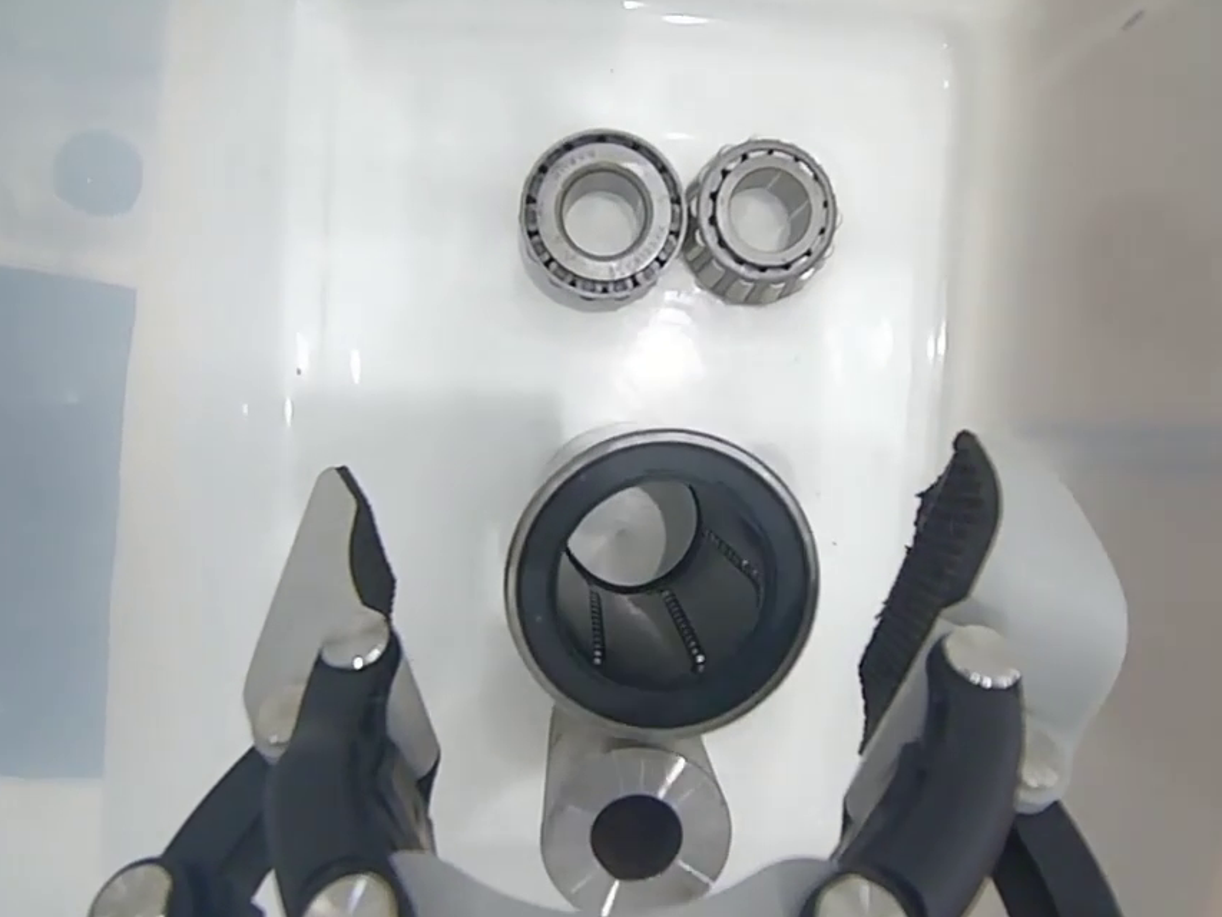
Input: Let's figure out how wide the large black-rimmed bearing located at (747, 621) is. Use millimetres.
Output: 51
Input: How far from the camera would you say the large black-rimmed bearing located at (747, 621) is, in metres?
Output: 0.119
